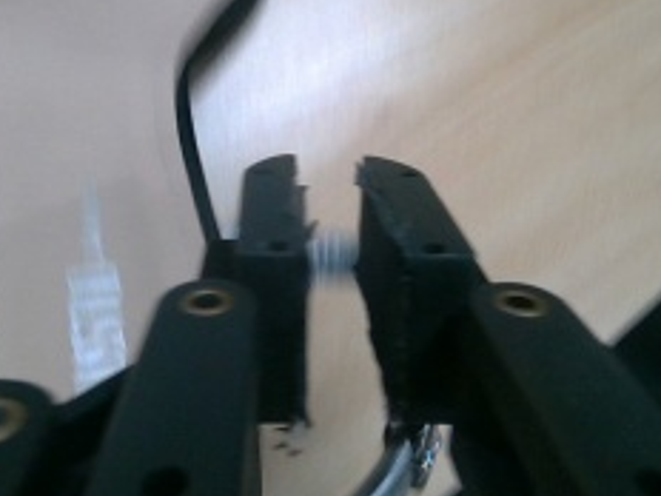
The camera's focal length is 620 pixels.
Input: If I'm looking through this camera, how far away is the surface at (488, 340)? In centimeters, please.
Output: About 7.4 cm
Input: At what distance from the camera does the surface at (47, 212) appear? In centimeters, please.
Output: About 14.8 cm
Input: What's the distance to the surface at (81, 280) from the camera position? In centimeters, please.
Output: About 14.7 cm
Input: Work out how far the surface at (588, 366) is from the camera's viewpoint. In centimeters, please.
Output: About 6.9 cm
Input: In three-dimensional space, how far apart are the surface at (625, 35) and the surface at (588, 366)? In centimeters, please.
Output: About 20.0 cm
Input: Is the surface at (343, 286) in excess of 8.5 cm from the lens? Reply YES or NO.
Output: YES
